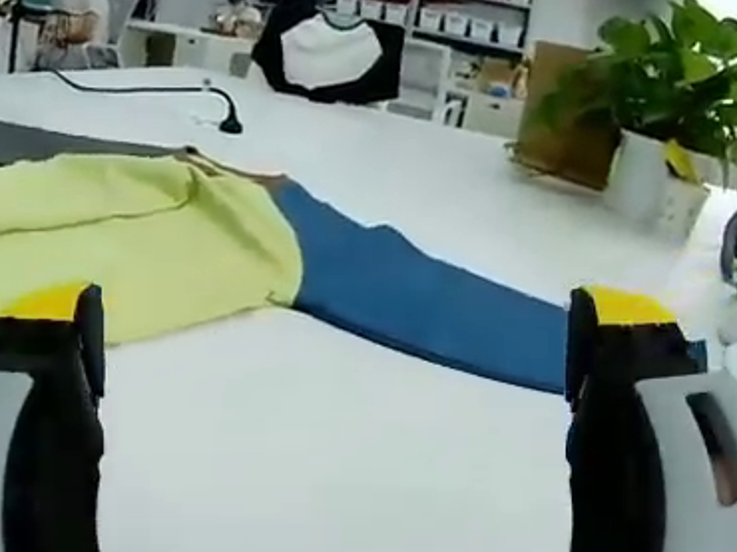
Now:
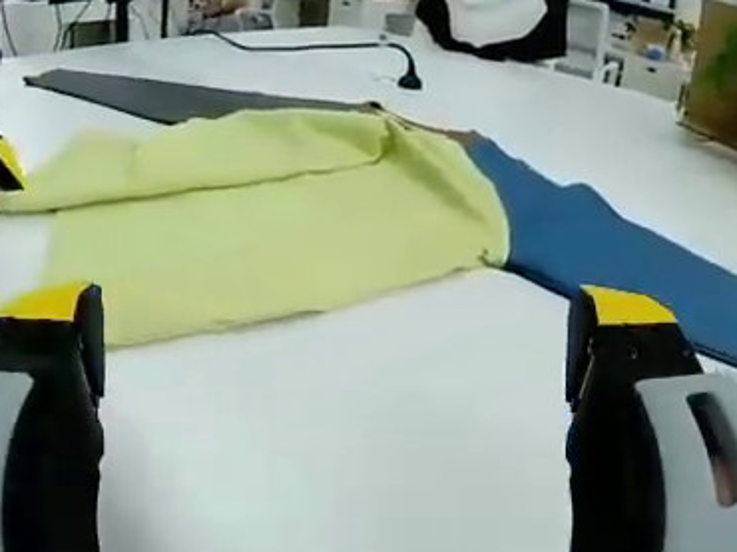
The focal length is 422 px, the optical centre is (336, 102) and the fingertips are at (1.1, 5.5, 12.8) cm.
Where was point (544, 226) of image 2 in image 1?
[339, 266]
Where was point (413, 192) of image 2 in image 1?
[213, 235]
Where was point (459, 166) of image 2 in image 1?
[259, 210]
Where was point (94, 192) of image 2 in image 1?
out of view
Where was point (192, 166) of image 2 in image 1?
[11, 208]
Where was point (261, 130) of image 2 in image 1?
[78, 174]
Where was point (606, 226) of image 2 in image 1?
[408, 264]
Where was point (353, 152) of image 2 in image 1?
[159, 197]
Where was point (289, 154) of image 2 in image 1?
[101, 198]
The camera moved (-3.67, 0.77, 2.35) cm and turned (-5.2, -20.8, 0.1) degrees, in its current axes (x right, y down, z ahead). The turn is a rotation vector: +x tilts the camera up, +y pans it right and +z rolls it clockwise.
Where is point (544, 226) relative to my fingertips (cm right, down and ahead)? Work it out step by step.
In image 1: (339, 266)
Lens distortion: too large to triangulate
Depth by eye ~ 26.2 cm
Right of the camera ~ 14.7 cm
Down from the camera ~ 8.7 cm
Offset = (right, down, depth) - fingertips = (14.7, 8.7, 26.2) - (1.1, 5.5, 12.8) = (13.6, 3.2, 13.4) cm
Between the fingers? no
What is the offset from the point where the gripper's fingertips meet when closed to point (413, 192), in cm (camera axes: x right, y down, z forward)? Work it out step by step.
In image 1: (213, 235)
Lens distortion: too large to triangulate
Depth by eye ~ 30.8 cm
Right of the camera ~ 5.8 cm
Down from the camera ~ 6.8 cm
Offset = (right, down, depth) - fingertips = (5.8, 6.8, 30.8) - (1.1, 5.5, 12.8) = (4.7, 1.3, 18.0) cm
Between the fingers? no
